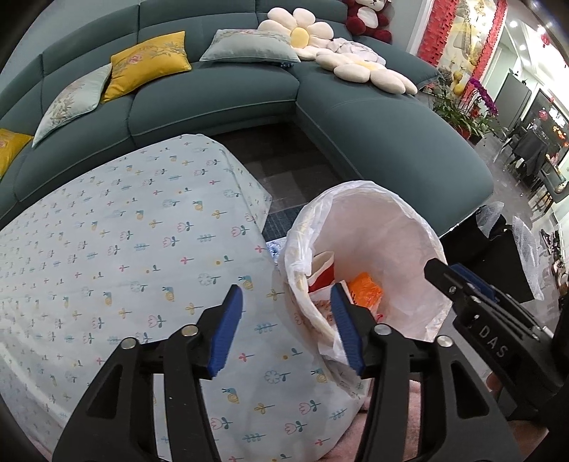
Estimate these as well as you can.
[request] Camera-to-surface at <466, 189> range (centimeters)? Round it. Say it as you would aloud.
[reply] fifty-three centimetres
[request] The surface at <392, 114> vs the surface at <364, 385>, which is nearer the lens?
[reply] the surface at <364, 385>
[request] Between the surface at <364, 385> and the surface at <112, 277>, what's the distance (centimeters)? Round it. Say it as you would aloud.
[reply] thirty-nine centimetres
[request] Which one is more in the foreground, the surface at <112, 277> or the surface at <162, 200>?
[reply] the surface at <112, 277>
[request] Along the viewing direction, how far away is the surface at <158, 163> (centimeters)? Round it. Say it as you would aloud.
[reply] thirty-four centimetres
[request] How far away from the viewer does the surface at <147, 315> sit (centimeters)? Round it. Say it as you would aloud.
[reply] twenty-one centimetres
